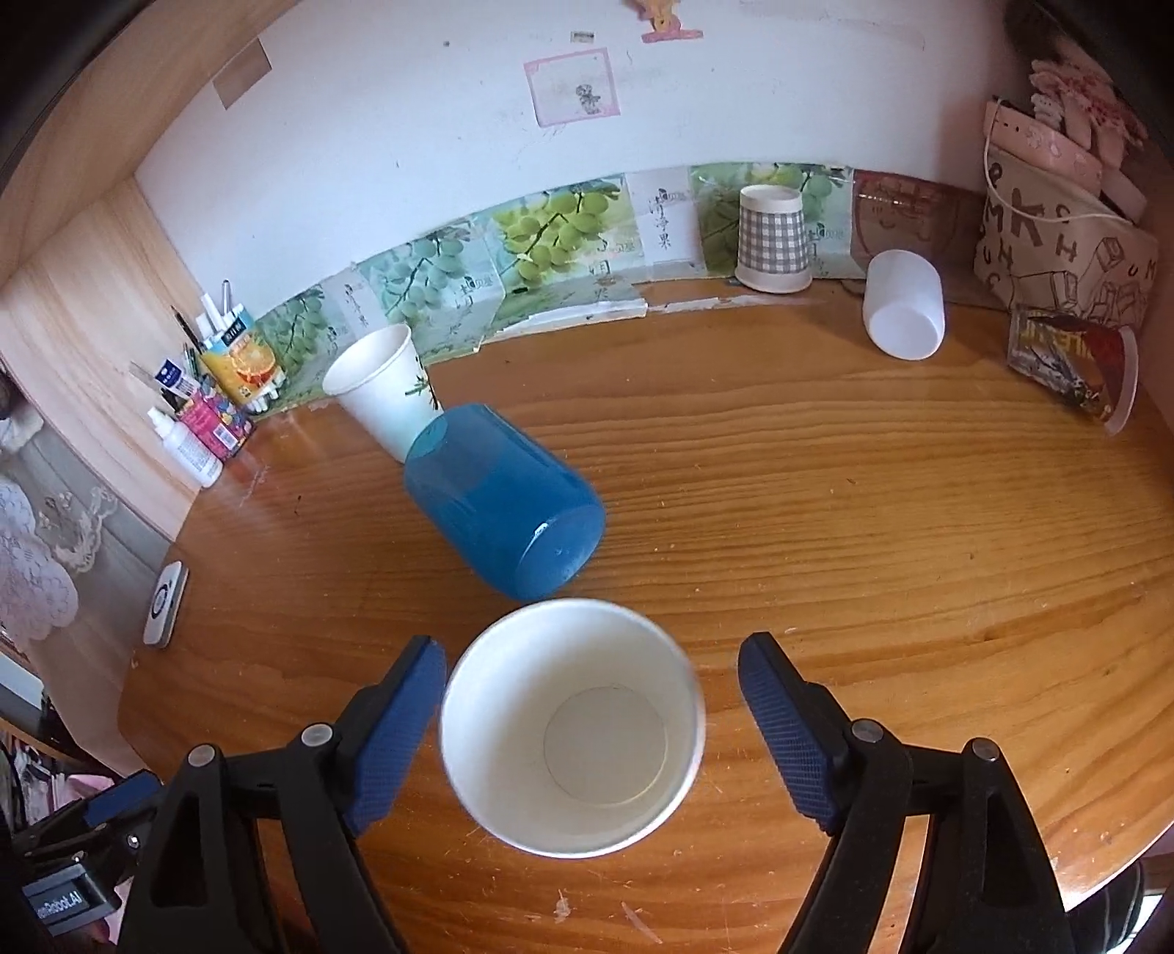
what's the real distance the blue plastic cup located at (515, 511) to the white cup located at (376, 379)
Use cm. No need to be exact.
14 cm.
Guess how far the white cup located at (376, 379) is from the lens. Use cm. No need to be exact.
25 cm.
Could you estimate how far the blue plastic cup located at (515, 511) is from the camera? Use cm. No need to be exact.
19 cm.
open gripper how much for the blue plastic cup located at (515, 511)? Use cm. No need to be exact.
6 cm.
